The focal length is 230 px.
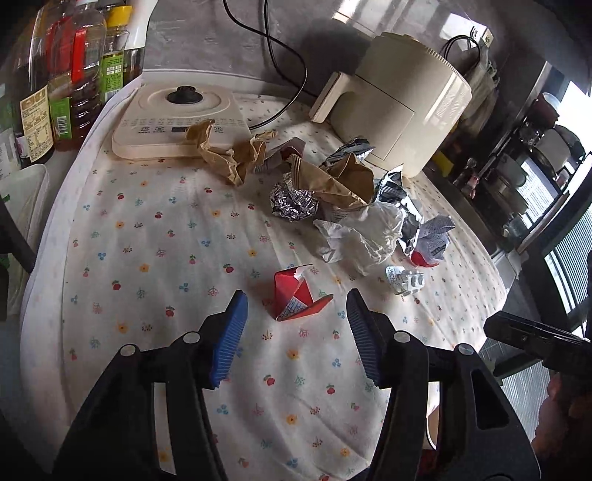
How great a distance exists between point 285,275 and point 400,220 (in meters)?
0.11

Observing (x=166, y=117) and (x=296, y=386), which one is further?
(x=166, y=117)

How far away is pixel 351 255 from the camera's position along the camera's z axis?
0.672 feet

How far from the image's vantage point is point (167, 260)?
149 mm

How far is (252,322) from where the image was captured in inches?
5.81

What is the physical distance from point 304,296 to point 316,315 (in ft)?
0.06

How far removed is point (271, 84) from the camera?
39.9 cm

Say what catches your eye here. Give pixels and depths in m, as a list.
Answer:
- blister pack (405,281): 0.186 m
- worktop (148,259): 0.143 m
- small folded red paper carton (298,298): 0.161 m
- crumpled white tissue (365,237): 0.200 m

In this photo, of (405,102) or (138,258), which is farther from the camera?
(405,102)

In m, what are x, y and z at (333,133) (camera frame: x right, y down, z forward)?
(0.074, -0.201, 0.404)

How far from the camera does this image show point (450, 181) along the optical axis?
654 millimetres

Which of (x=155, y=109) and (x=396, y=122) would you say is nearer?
(x=155, y=109)

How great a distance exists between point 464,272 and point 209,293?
0.38m

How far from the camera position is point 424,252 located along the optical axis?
242 millimetres

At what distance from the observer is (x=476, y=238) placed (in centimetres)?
40.2

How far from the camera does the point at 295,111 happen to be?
40.5cm

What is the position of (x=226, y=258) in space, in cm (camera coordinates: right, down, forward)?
(-5.4, 1.7, 17.0)

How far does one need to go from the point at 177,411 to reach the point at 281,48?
522mm
